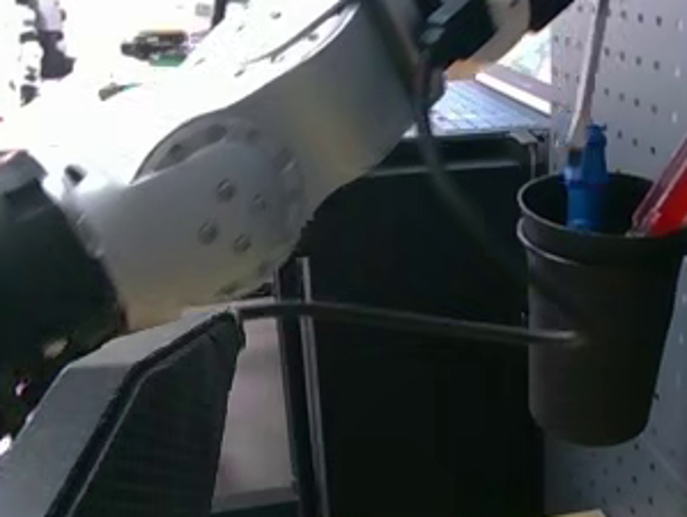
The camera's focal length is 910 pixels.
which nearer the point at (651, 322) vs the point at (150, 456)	point at (150, 456)
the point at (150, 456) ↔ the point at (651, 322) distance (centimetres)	33.3
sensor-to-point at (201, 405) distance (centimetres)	9.5
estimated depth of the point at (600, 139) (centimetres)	40.3
